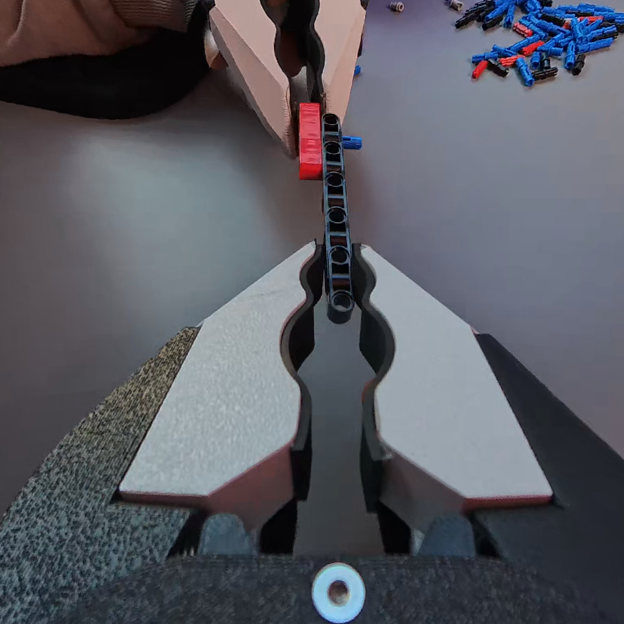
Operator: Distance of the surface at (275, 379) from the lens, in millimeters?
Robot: approximately 84 mm
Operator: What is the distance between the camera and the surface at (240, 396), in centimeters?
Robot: approximately 8.1 cm
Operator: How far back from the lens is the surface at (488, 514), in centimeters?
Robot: approximately 6.2 cm
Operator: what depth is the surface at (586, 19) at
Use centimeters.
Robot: approximately 27.2 cm
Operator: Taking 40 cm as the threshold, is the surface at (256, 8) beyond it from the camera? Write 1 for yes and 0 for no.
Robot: 0
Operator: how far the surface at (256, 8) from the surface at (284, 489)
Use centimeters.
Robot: approximately 17.8 cm
